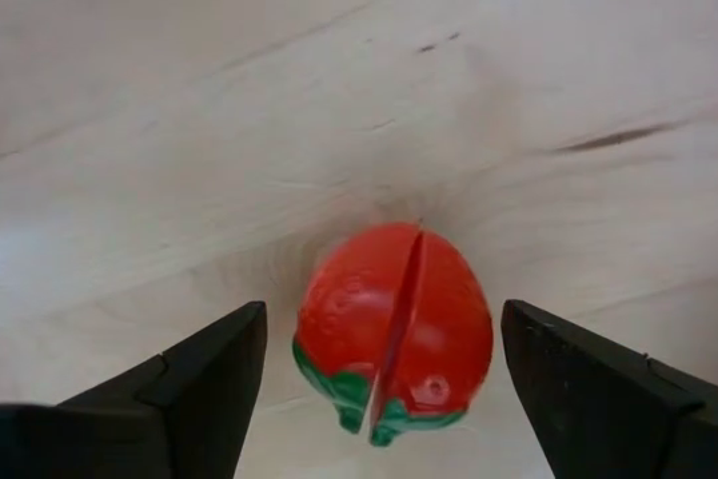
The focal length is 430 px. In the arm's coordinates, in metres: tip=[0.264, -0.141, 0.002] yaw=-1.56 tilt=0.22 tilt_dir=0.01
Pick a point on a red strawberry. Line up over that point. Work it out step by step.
Red strawberry: at (395, 331)
Where the gripper would land: (373, 318)
Gap right in the image ≈ 0.002 m
Gap up in the image ≈ 0.004 m
Image right, in the arm's axes = (cos(yaw), sin(yaw)) = (cos(-1.56), sin(-1.56)) = (0.011, -1.000)
Image up, in the arm's axes = (-sin(yaw), cos(yaw)) = (1.000, 0.011)
Move = gap right * image right + gap up * image up = 0.002 * (0.011, -1.000) + 0.004 * (1.000, 0.011) = (0.004, -0.002) m
Goal = tip + move = (0.264, -0.141) + (0.004, -0.002) = (0.268, -0.143) m
Length of the move = sqrt(0.004^2 + (-0.002)^2) = 0.004 m
Already lined up (within 0.02 m)? 0.004 < 0.02, so yes
